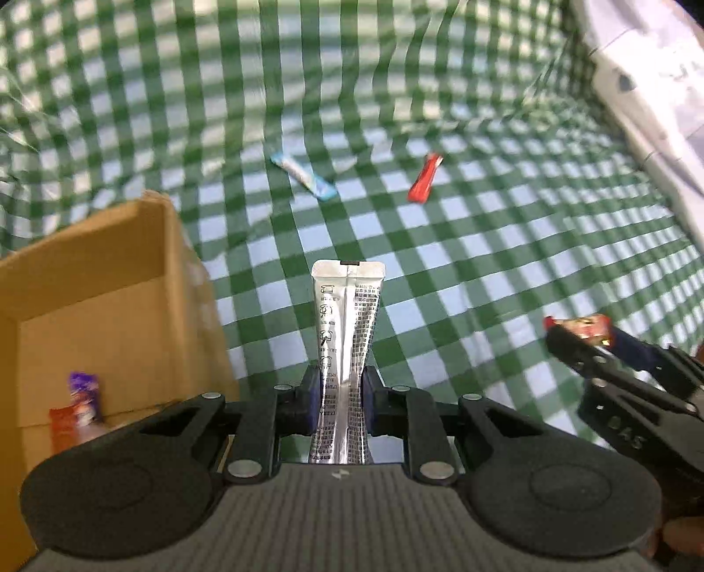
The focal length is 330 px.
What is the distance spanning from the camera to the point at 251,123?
402 mm

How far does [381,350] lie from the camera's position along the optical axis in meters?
0.29

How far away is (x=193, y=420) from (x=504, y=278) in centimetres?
34.4

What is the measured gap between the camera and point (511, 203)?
387 mm

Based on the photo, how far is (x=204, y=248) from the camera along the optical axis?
0.34 meters

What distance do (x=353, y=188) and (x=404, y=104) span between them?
0.20m

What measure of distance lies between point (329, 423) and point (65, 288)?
302mm

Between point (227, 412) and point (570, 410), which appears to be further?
point (570, 410)

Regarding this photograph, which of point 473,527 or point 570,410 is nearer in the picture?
point 473,527

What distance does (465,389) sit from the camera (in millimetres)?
277

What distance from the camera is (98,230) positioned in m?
0.21

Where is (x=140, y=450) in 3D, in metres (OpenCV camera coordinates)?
(-0.044, 0.034, 0.056)

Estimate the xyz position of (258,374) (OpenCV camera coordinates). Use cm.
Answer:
(-7.6, 7.2, 28.3)

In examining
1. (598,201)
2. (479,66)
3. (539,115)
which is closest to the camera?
(598,201)

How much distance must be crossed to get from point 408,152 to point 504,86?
0.30m

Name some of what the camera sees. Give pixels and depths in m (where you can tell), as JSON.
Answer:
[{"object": "blue-and-white stick packet", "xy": [303, 177], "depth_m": 0.379}, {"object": "red-orange wrapper", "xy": [66, 425]}, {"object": "open cardboard box", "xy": [105, 282], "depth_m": 0.262}, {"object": "purple wrapper", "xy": [83, 394], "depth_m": 0.206}, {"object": "silver stick packet", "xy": [346, 326], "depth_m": 0.158}, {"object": "red stick packet", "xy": [424, 178], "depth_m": 0.387}]

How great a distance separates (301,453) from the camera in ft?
0.82

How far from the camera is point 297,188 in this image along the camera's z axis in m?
0.38
